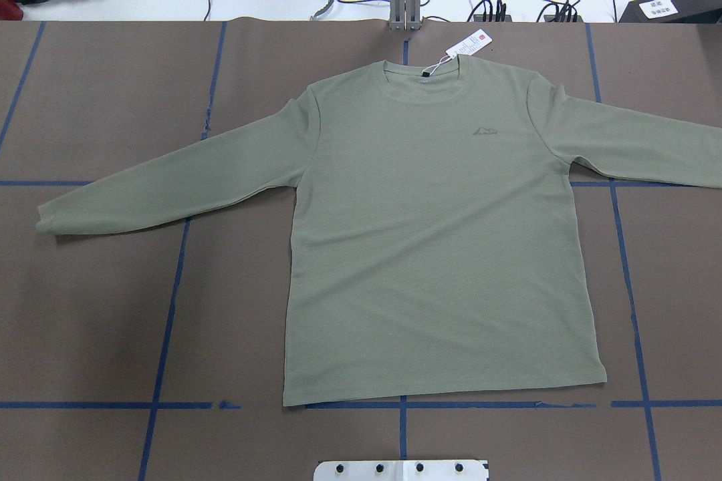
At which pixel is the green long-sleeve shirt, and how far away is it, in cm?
(436, 252), 85.2 cm
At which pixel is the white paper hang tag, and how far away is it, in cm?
(476, 41), 102.3 cm
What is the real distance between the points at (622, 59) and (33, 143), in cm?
122.0
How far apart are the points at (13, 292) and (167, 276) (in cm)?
26.2
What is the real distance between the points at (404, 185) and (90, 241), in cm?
58.0
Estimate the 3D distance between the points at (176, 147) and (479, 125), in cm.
60.4
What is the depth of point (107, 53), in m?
0.996
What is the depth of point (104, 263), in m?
0.831
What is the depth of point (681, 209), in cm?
89.0
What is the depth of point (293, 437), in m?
0.737
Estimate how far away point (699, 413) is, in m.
0.760
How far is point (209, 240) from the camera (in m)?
0.855
